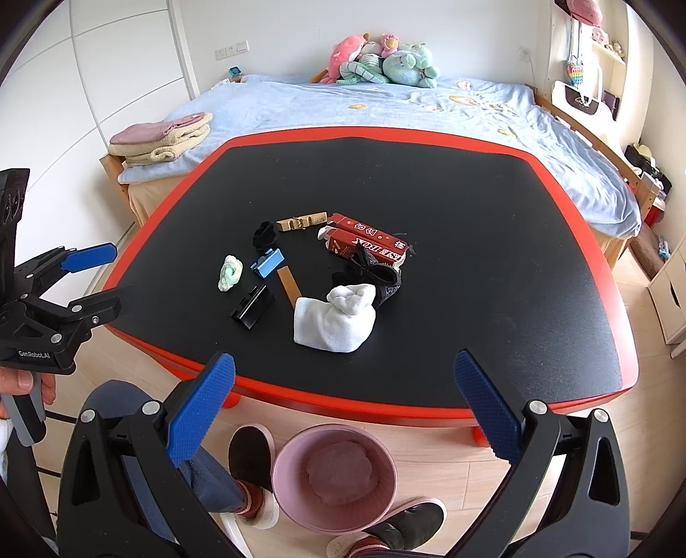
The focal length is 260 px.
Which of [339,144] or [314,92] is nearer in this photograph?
[339,144]

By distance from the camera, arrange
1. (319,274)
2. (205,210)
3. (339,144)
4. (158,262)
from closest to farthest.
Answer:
(319,274)
(158,262)
(205,210)
(339,144)

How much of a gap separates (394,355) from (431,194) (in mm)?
229

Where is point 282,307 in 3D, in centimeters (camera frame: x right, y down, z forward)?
(-5.6, 2.7, 23.8)

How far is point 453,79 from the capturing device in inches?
42.99

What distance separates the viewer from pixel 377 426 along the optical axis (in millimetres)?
560

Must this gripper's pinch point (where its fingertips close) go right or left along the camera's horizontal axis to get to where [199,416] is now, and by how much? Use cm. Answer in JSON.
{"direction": "left", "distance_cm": 5.1}

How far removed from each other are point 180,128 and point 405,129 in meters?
0.680

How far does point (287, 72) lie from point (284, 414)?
181.2 centimetres

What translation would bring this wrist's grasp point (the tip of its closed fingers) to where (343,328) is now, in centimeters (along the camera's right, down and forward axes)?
(-0.1, 0.0, 6.1)

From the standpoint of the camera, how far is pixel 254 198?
1.169ft

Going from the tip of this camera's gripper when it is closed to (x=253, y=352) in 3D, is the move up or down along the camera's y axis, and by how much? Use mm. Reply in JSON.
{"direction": "down", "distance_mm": 27}

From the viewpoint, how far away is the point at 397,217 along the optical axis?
0.302 metres

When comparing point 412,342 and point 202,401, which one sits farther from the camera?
point 412,342

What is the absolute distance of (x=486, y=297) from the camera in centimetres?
22.4

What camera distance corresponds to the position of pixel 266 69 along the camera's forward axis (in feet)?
4.174

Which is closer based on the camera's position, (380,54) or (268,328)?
(268,328)

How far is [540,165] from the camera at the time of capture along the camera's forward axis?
387 millimetres

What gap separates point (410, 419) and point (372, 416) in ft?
0.096

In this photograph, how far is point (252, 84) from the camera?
1075 millimetres

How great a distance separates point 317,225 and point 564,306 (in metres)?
0.298

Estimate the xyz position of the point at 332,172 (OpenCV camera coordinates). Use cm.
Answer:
(-1.5, -16.0, 37.9)

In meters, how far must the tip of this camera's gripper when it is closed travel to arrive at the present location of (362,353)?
0.080

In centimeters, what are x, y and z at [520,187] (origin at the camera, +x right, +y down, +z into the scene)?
(28.7, -14.6, 33.7)

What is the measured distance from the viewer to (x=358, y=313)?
18.8cm

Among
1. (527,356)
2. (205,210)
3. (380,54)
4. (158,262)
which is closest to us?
(527,356)

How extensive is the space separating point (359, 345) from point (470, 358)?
0.116m
